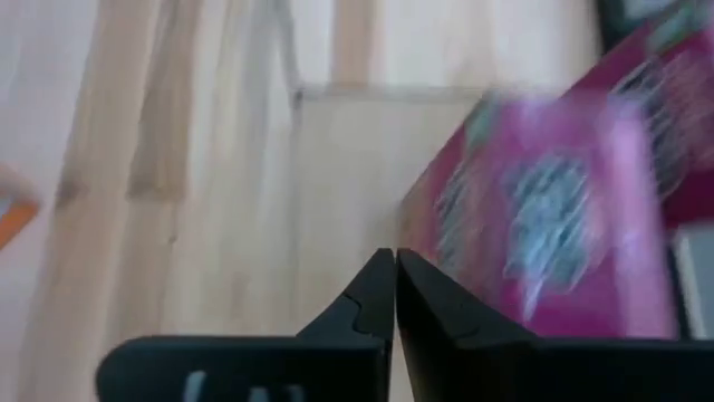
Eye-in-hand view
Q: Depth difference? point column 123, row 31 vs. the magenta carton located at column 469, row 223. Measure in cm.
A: 15.0 cm
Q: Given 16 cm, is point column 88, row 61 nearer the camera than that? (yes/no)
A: No
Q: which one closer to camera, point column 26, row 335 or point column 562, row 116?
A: Point column 562, row 116
